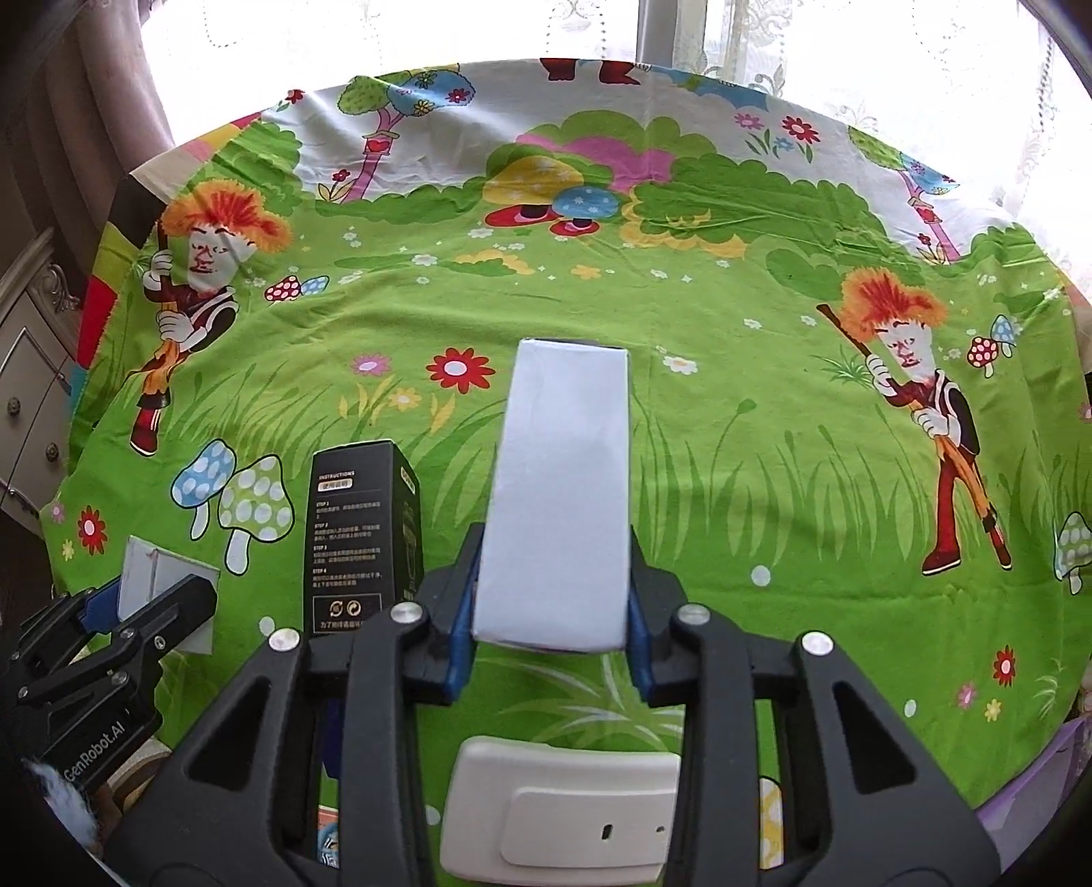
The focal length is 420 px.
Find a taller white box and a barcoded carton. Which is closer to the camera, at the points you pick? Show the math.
Taller white box: at (555, 546), depth ≈ 9.2 cm
Barcoded carton: at (362, 559), depth ≈ 13.3 cm
Compare the depths: 9.2 < 13.3
Closer: taller white box
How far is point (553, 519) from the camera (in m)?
0.096
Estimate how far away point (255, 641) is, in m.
0.142
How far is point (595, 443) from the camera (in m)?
0.107
